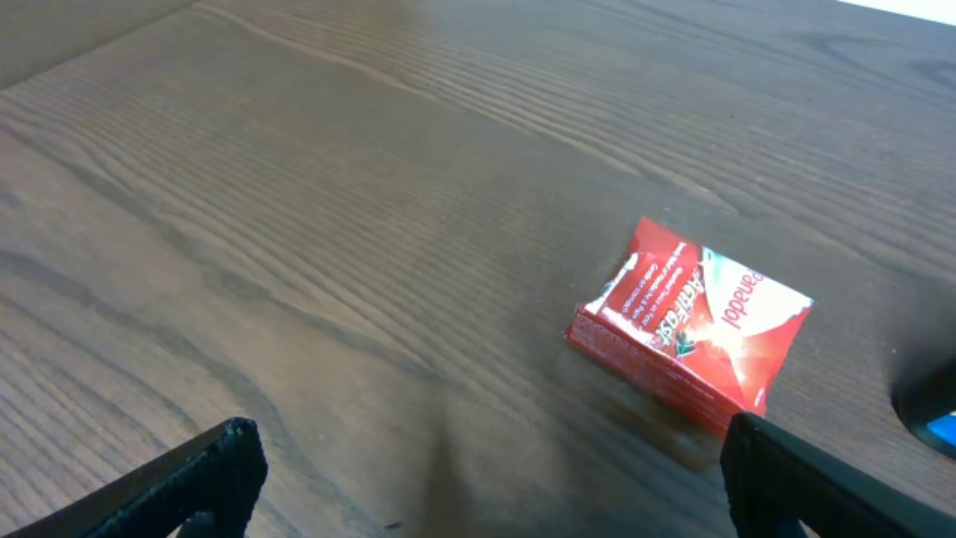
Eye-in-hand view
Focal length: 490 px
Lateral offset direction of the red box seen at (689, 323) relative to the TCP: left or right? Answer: Right, judging by the image.
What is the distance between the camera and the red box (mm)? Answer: Somewhere near 203 mm.
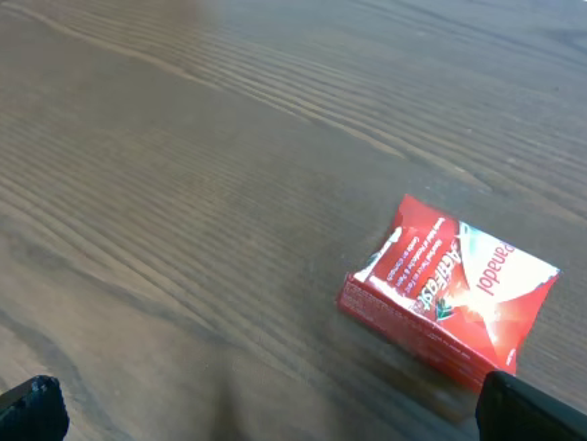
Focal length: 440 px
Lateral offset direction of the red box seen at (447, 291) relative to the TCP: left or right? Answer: Right, judging by the image.
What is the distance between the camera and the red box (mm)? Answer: Somewhere near 203 mm.
